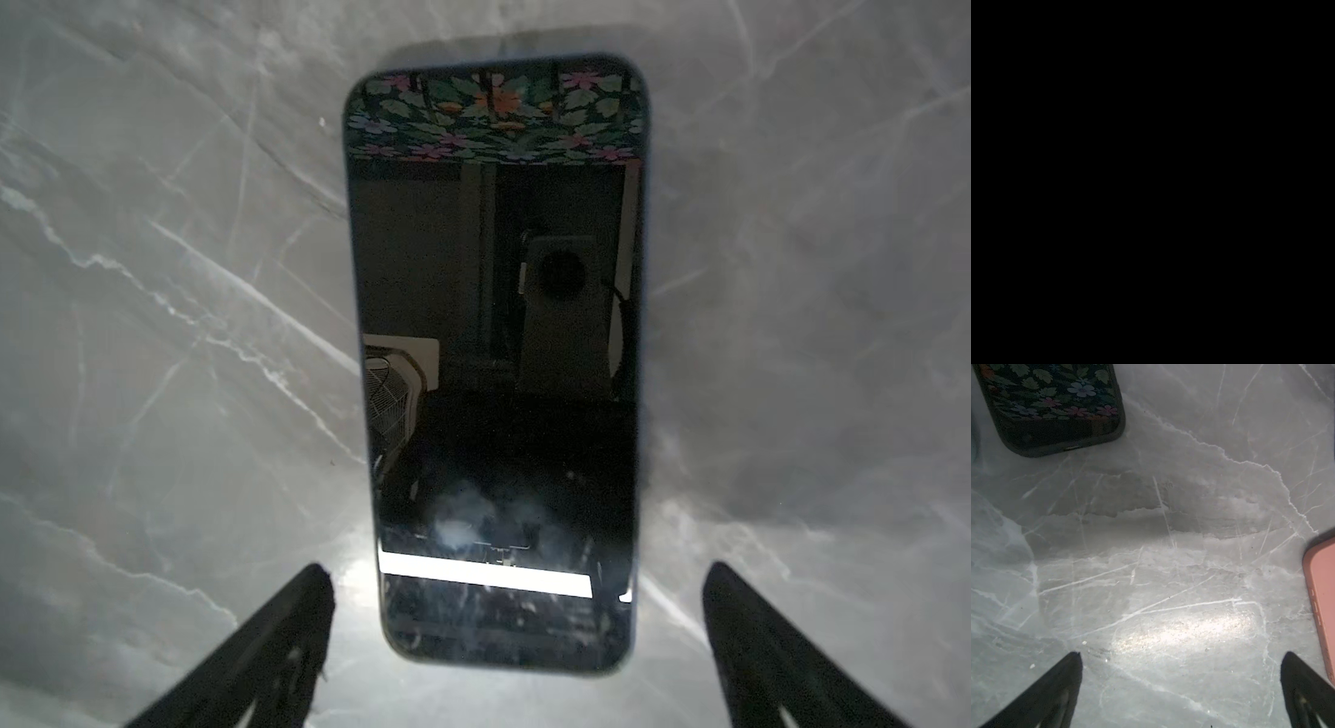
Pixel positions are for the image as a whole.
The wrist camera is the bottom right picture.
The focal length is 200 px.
**Quick one: lateral offset from the jaws to the dark-cased phone at pixel column 1054, row 402?
A. left 75 millimeters
B. right 75 millimeters**
A

**how far forward along the approach axis is the dark-cased phone at pixel column 1054, row 402 relative to the finger tips
A. 55 millimeters
B. 84 millimeters**
B

